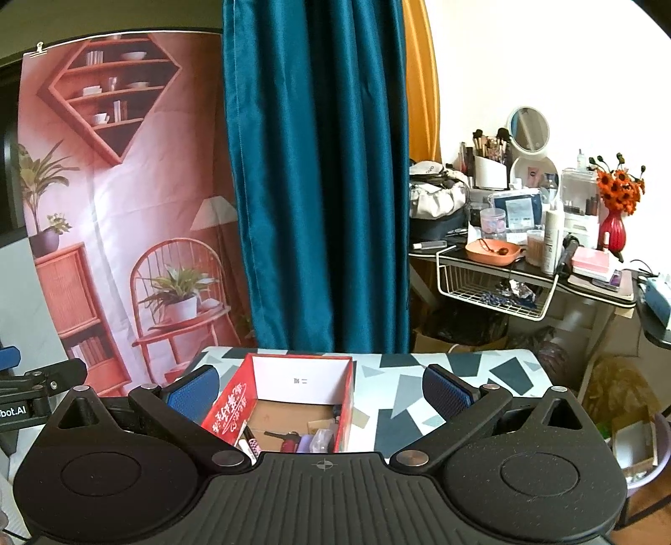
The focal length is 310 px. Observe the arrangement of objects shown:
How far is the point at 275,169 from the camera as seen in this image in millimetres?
780

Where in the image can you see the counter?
(461, 369)

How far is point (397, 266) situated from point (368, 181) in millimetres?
280

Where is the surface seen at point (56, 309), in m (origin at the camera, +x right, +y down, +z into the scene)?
(-1.016, 0.069, 0.872)

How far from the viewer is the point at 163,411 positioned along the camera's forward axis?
7.0 centimetres

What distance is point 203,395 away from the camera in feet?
0.347

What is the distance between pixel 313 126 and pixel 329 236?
1.054ft

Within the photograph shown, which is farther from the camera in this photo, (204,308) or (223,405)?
(204,308)

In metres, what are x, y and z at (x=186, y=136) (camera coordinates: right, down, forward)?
(-0.572, -0.654, 1.115)

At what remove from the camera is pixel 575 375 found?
105.5cm

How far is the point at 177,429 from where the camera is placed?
6.4 cm

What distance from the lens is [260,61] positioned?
696mm

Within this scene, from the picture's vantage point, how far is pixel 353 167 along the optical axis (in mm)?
799

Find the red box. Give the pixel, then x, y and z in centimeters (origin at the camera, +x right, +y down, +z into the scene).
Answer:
[288,403], at (-8.1, 26.9, 71.7)

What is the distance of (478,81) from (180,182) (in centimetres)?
214.5

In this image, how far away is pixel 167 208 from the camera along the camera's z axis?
113.0 cm

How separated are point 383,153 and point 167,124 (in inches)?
35.19

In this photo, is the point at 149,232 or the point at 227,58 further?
the point at 149,232

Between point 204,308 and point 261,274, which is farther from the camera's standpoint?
point 204,308
